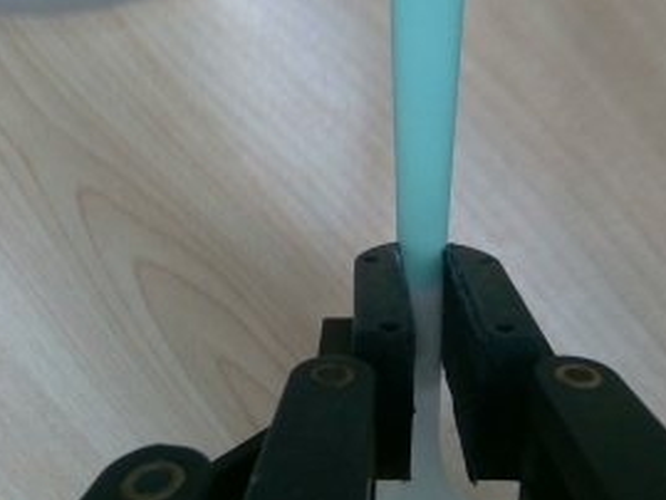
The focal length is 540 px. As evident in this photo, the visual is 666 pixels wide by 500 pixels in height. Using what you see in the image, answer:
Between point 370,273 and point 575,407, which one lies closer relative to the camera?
point 575,407

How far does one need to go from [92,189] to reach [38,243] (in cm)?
2.3

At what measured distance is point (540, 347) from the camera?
0.241 ft

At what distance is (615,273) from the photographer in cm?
16.5

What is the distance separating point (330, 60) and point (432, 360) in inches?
4.06

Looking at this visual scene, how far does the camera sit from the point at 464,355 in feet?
0.275

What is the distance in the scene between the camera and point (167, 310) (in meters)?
0.170

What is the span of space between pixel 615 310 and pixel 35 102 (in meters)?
0.193

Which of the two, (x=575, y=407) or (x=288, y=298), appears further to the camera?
(x=288, y=298)

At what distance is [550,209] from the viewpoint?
0.546 feet

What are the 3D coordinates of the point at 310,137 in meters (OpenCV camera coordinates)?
(-0.007, -0.035, 0.170)

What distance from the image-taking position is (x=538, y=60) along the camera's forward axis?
0.552 ft

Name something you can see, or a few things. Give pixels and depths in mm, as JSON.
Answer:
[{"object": "slim teal stick", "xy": [424, 95], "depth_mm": 81}]

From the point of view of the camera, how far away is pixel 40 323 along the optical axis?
0.562 ft

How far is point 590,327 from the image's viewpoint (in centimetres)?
16.5

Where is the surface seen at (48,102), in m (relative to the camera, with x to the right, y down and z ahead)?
(-0.087, -0.045, 0.173)

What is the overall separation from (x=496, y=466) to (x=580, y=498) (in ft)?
0.082

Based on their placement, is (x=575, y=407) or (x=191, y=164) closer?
(x=575, y=407)
